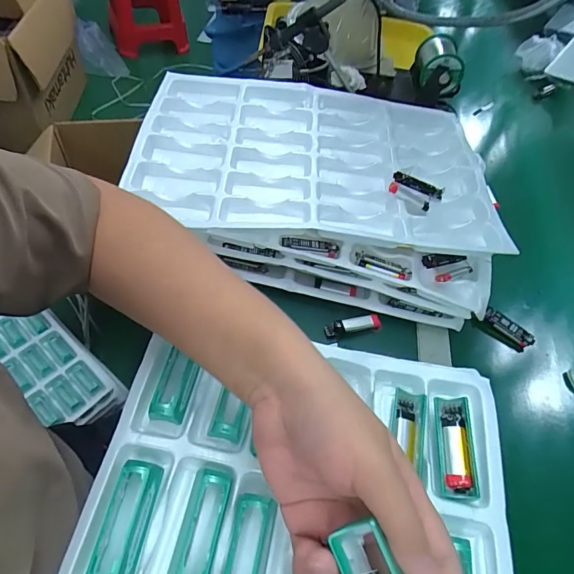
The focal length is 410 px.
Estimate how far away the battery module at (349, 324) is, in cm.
50.2
